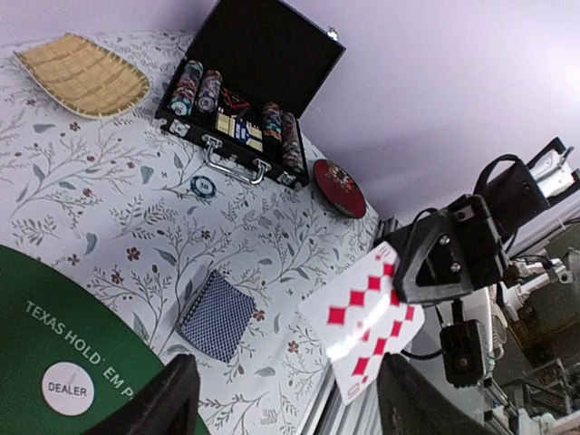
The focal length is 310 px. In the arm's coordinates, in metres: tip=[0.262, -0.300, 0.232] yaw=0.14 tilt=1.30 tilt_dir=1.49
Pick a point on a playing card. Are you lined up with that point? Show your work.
Playing card: at (367, 331)
Going straight down, the gripper lands at: (139, 407)
Error right in the image ≈ 0.056 m
Error up in the image ≈ 0.030 m
Image right, in the arm's axes = (cos(yaw), sin(yaw)) = (cos(0.14), sin(0.14)) = (0.990, 0.140)
Image up, in the arm's axes = (-sin(yaw), cos(yaw)) = (-0.140, 0.990)
Move = error right × image right + error up × image up = 0.056 × (0.990, 0.140) + 0.030 × (-0.140, 0.990) = (0.051, 0.038) m
Target = tip + move = (0.262, -0.300) + (0.051, 0.038) = (0.313, -0.262) m
Length of the move = √(0.051² + 0.038²) = 0.064 m
Lined up (within 0.02 m)? 0.064 ≥ 0.02, so no
